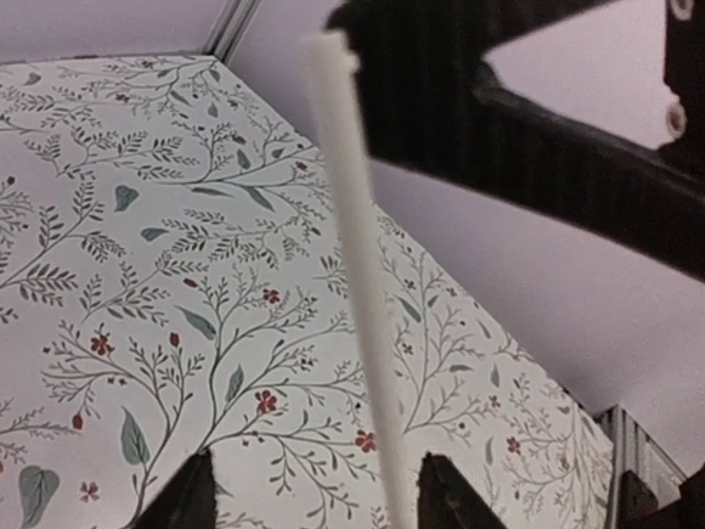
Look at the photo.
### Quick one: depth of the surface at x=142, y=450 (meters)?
That's 0.227 m.

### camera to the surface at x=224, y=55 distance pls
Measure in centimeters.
It's 63.0 cm away.

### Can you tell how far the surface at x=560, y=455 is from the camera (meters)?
The camera is 0.430 m from the surface at x=560, y=455.

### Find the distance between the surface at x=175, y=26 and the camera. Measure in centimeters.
It's about 53.1 cm away.

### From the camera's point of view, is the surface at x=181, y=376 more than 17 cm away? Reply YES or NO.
YES

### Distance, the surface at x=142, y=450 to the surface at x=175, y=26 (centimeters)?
It's about 51.0 cm.

